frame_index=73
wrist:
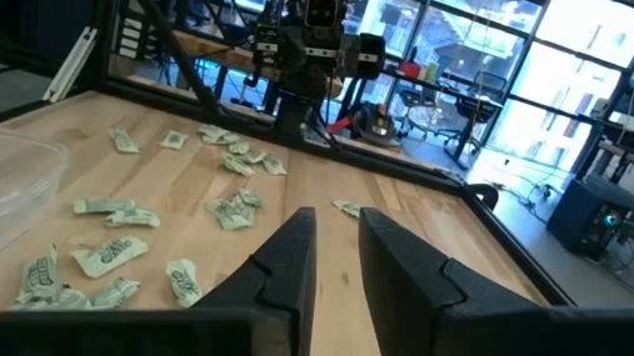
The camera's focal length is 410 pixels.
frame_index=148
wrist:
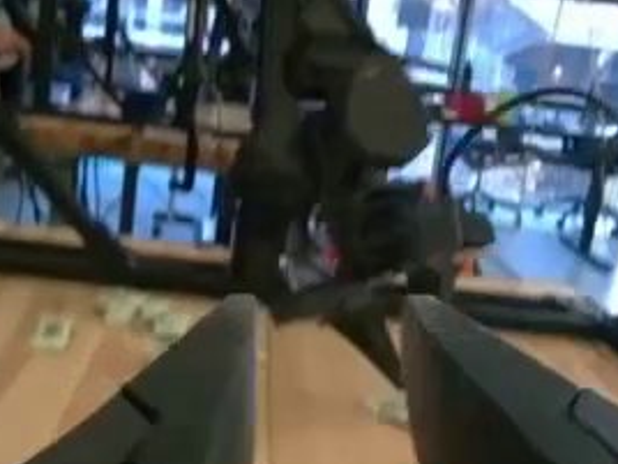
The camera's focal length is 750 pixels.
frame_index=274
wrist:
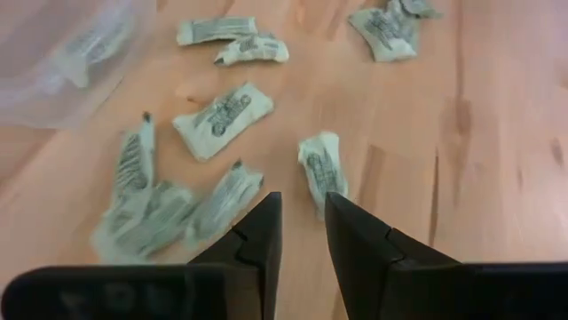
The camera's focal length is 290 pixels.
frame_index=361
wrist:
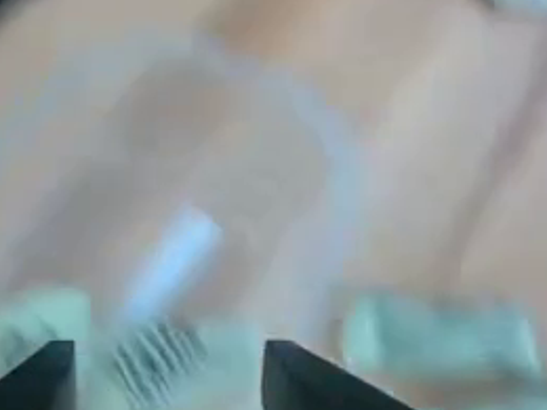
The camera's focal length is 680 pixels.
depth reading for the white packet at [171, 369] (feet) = 0.6
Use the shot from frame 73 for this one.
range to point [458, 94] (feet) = 13.9
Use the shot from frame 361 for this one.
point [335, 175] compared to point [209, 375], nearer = point [209, 375]
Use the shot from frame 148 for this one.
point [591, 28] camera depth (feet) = 14.2
